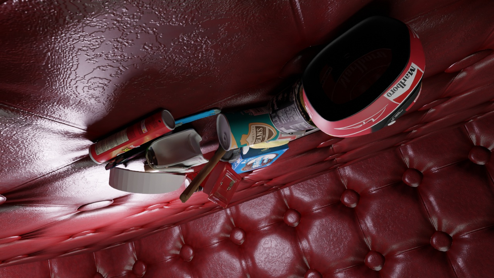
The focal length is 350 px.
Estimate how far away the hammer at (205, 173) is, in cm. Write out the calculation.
Opposite edges: (223, 148), (181, 201)
True size across the line of sight ≈ 18.0 cm
Apparent size = √((223 − 181)² + (201 − 148)²) = 68 px
Distance = focal length × true size ÷ apparent size = 350 × 18.0 ÷ 68 = 92.6 cm
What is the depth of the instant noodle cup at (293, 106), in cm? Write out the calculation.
Opposite edges: (298, 79), (315, 128)
True size across the line of sight ≈ 13.1 cm
Apparent size = √((315 − 298)² + (128 − 79)²) = 52 px
Distance = focal length × true size ÷ apparent size = 350 × 13.1 ÷ 52 = 88.2 cm
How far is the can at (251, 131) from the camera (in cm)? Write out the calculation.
Opposite edges: (217, 133), (271, 120)
True size across the line of sight ≈ 15.0 cm
Apparent size = √((271 − 217)² + (133 − 120)²) = 56 px
Distance = focal length × true size ÷ apparent size = 350 × 15.0 ÷ 56 = 93.8 cm
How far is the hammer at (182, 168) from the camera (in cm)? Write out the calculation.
Opposite edges: (144, 169), (239, 156)
True size across the line of sight ≈ 32.0 cm
Apparent size = √((239 − 144)² + (169 − 156)²) = 96 px
Distance = focal length × true size ÷ apparent size = 350 × 32.0 ÷ 96 = 116.7 cm
